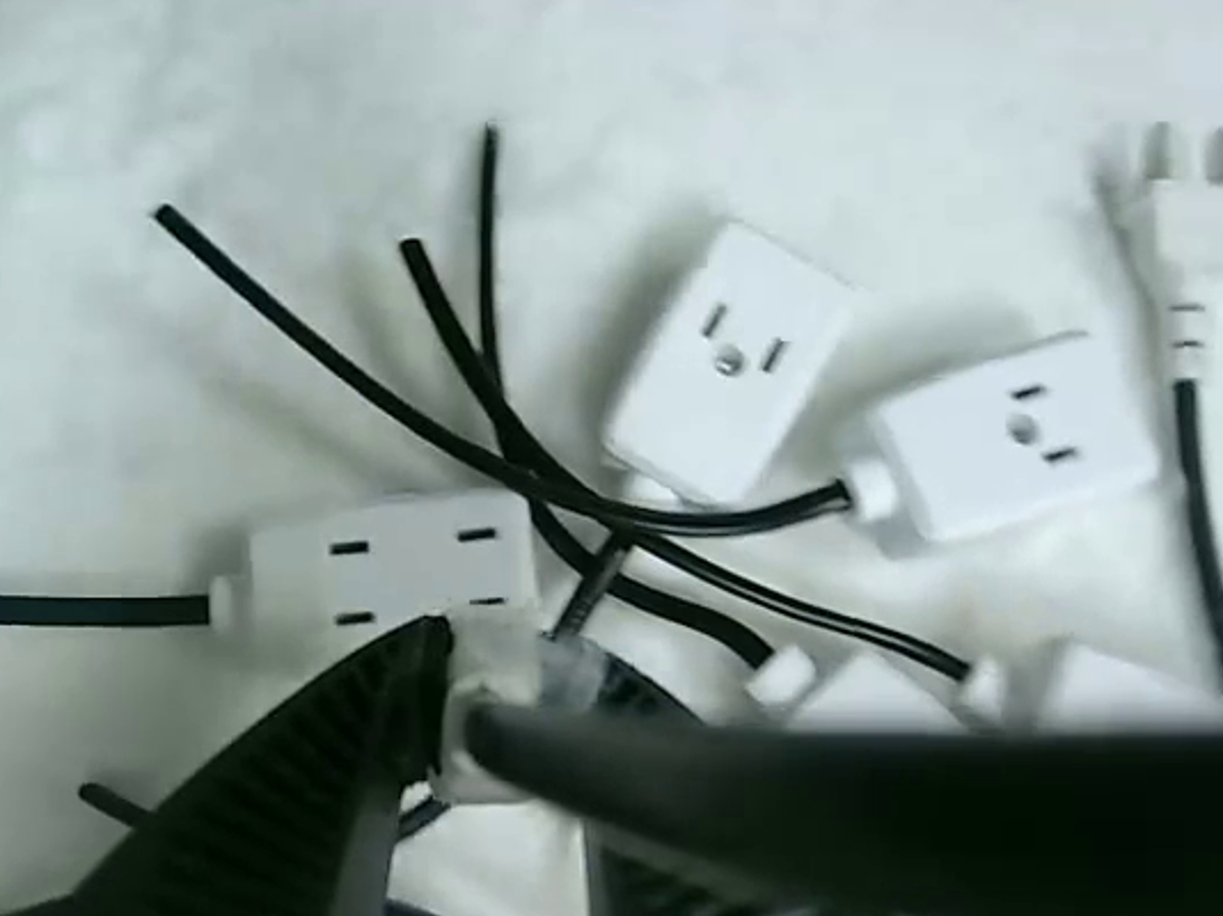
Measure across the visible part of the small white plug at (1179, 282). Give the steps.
Real size ≈ 5.0 cm
Edges: (1179, 138), (1179, 378)
Size in the image = 378 - 138 = 240 px
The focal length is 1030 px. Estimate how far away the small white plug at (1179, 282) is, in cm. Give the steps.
Distance = focal length · real size / size in the image = 1030 · 5.0 / 240 = 21.5 cm
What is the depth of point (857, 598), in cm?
19.2
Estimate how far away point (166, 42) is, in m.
0.213
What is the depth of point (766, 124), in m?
0.213
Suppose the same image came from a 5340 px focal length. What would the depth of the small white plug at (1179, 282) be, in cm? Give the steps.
Distance = focal length · real size / size in the image = 5340 · 5.0 / 240 = 111.2 cm
